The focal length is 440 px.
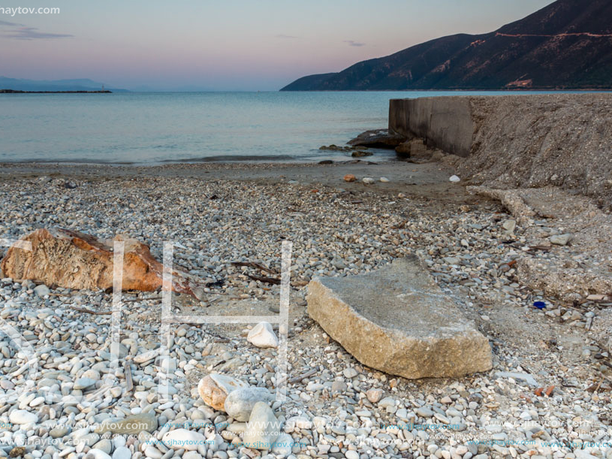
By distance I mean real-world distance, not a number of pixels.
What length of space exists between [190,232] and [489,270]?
11.6ft

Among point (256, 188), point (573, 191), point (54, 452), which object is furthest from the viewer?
point (256, 188)

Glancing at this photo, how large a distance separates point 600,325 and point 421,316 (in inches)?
59.8

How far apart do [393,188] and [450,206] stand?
1751 mm

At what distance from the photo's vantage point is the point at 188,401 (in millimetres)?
2529

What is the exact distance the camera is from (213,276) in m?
4.38

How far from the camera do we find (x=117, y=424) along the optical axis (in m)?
2.27

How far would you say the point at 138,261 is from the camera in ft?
12.7

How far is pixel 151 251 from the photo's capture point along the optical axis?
4745mm

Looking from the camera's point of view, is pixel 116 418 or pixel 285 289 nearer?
pixel 116 418

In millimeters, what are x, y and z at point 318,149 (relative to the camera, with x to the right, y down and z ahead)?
(458, -3100, 17050)

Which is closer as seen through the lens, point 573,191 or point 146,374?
point 146,374

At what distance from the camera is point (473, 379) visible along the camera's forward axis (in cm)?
288

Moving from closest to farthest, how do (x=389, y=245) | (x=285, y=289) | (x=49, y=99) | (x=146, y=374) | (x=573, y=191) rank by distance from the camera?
(x=146, y=374) < (x=285, y=289) < (x=389, y=245) < (x=573, y=191) < (x=49, y=99)

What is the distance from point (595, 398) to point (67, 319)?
142 inches

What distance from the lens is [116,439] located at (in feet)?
7.18

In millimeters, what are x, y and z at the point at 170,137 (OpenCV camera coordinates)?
(-6206, -4217, 19993)

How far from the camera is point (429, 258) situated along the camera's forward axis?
499cm

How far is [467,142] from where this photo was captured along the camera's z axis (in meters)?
10.3

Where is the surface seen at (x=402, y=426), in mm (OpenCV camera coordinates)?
(530, 1087, 2457)

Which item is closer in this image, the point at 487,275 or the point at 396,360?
the point at 396,360

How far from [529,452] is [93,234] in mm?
4976

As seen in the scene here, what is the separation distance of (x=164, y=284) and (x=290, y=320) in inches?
46.1
